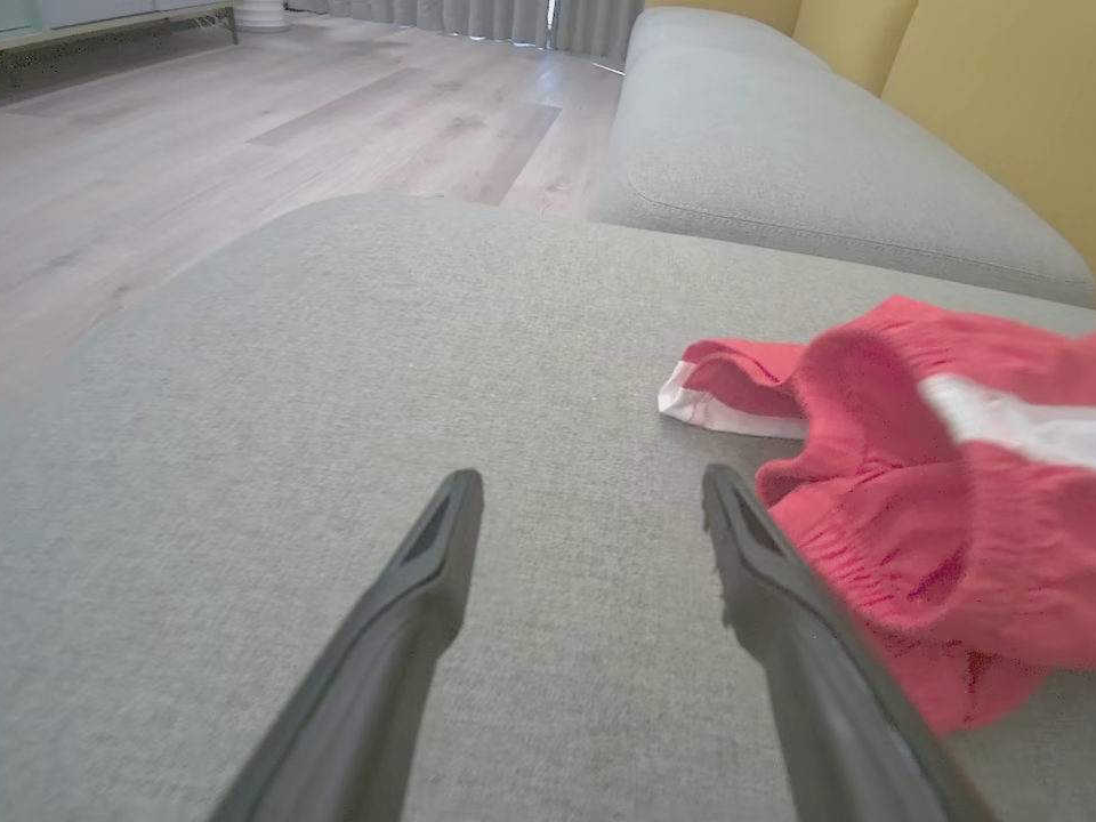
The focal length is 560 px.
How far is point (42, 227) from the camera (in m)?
1.020
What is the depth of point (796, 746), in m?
0.070
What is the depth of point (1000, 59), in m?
0.885
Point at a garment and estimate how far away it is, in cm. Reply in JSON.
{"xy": [1044, 498], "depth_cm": 13.3}
